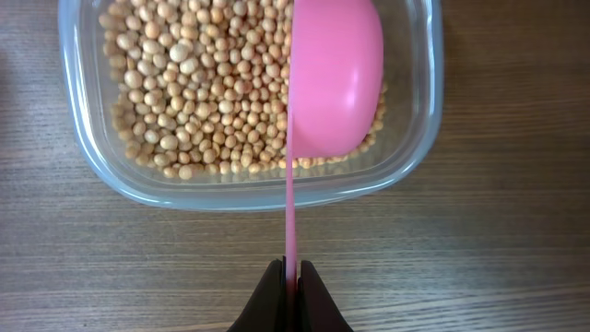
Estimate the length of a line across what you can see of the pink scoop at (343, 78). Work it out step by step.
Real span ≈ 3.3 cm
Opposite edges: (289, 78), (382, 78)
Span in the image = 382 − 289 = 93 px
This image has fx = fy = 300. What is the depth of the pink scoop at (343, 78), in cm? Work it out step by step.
Depth = focal length × real span ÷ span in the image = 300 × 3.3 ÷ 93 = 10.6 cm
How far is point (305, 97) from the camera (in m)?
0.102
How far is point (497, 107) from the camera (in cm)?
21.4
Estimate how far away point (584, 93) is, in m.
0.219
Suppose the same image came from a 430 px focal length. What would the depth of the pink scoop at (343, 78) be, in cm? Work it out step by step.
Depth = focal length × real span ÷ span in the image = 430 × 3.3 ÷ 93 = 15.3 cm
